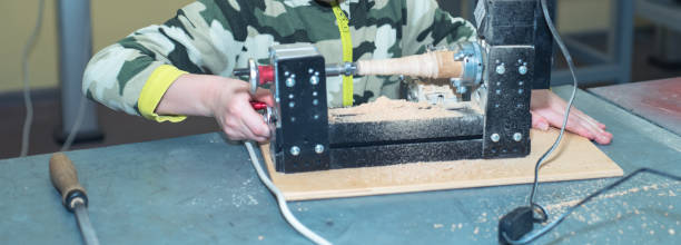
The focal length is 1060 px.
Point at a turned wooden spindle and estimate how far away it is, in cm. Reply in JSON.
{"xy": [414, 66], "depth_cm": 125.2}
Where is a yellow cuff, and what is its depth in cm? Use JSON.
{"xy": [158, 92], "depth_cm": 130.9}
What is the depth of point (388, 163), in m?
1.274
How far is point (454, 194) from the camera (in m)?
1.206
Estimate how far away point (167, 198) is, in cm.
120.4
